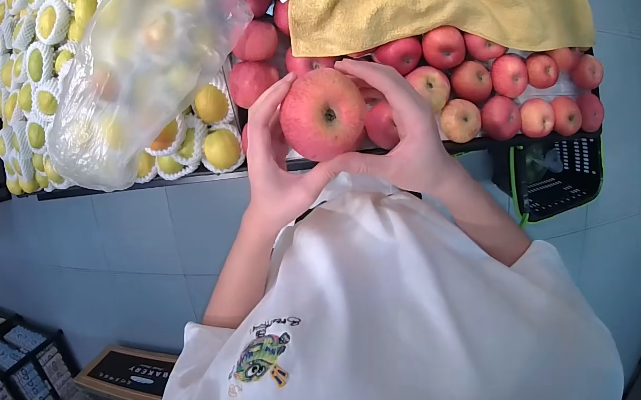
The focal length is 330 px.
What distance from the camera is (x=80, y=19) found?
39.6 cm

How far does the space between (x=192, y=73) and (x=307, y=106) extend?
25.5cm

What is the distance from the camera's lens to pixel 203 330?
0.374 m

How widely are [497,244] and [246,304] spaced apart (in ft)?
1.054

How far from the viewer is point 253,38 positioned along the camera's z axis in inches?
17.90

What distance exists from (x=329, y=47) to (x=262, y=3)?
0.128 meters

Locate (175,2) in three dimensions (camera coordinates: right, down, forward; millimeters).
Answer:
(-220, -294, 393)

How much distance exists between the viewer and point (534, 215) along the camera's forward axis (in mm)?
1089

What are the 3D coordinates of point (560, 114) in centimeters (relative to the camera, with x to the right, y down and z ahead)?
(45.6, -15.1, 48.3)

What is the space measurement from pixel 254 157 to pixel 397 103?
14.3 cm

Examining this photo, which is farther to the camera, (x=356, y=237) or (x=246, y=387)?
(x=356, y=237)

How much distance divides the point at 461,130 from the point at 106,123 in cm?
53.1

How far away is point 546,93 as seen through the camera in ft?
1.726

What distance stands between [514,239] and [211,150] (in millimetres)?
490

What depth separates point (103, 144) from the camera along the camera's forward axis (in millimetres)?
332

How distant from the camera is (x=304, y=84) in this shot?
280 mm

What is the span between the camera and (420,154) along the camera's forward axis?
0.290 m

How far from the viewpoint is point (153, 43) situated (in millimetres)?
422

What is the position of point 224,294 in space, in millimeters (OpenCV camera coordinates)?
(-123, 123, 399)
